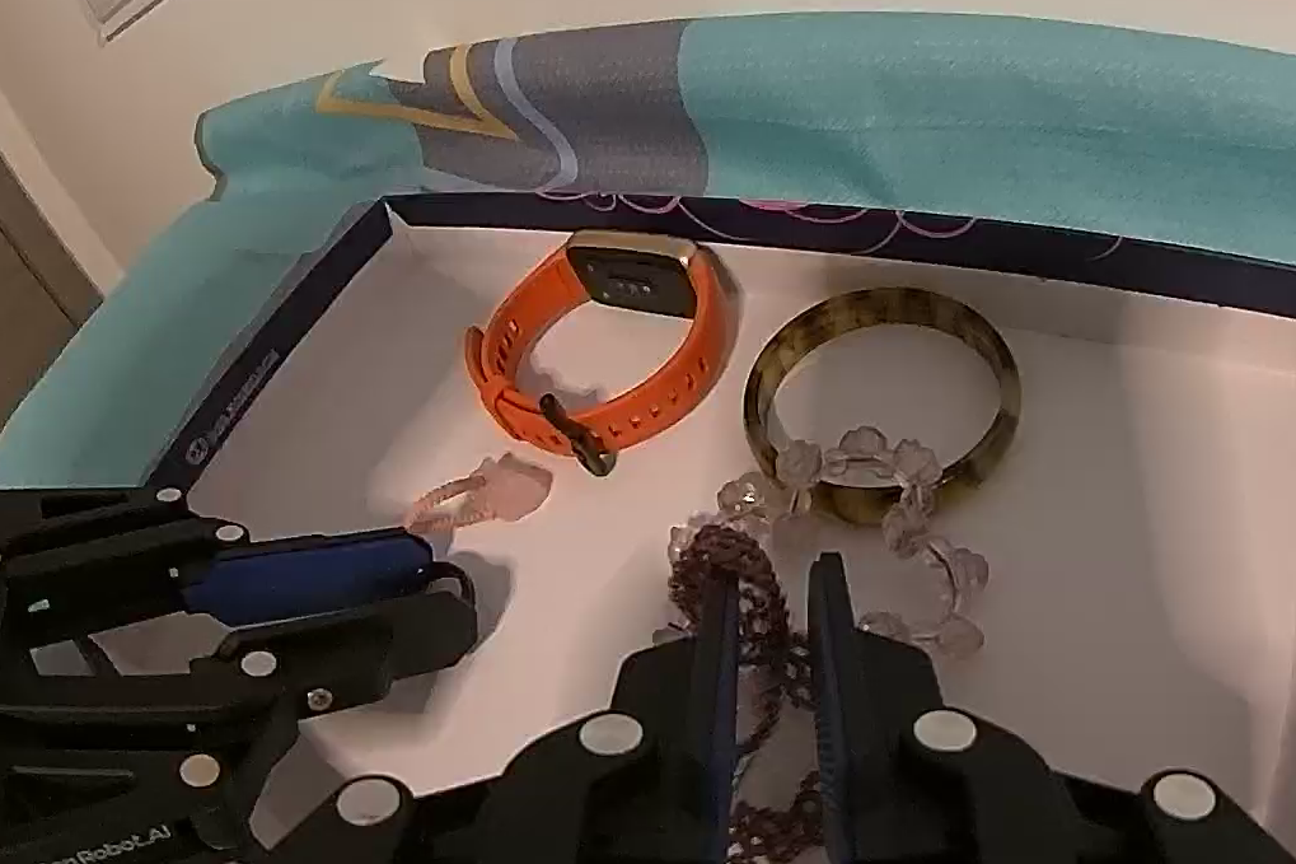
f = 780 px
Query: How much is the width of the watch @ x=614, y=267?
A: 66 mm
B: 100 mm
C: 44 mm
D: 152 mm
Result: A: 66 mm
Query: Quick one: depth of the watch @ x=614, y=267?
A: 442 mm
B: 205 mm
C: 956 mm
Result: B: 205 mm
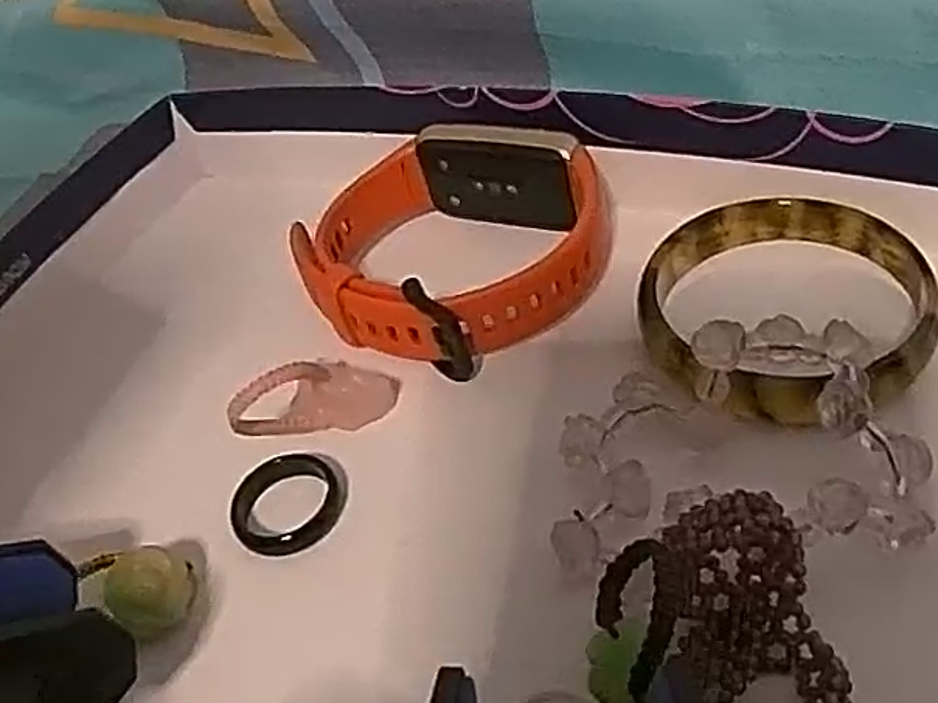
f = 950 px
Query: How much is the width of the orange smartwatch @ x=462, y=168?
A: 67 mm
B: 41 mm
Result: A: 67 mm
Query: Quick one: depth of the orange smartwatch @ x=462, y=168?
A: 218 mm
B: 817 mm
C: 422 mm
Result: A: 218 mm
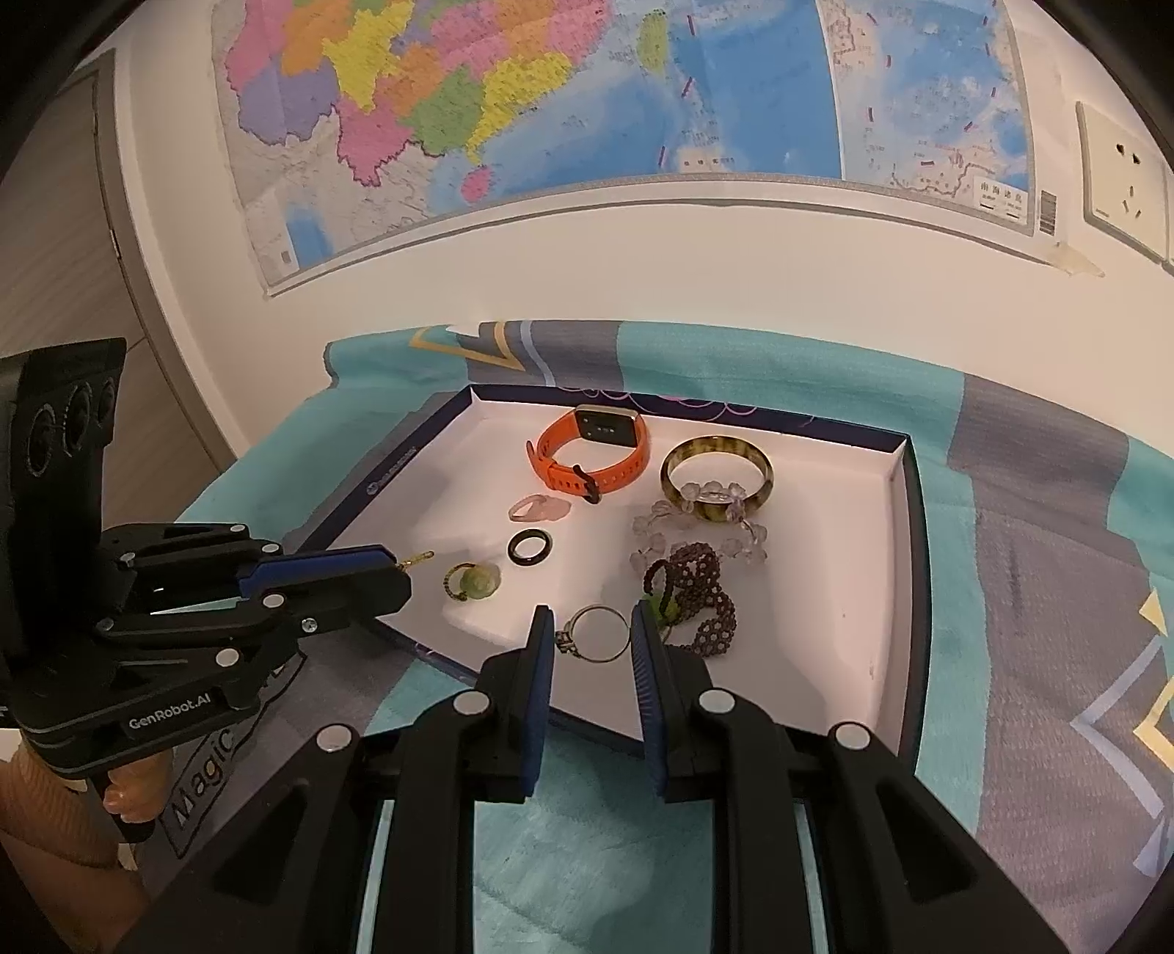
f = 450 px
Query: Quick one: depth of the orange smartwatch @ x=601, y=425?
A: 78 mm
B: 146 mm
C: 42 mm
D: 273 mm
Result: D: 273 mm
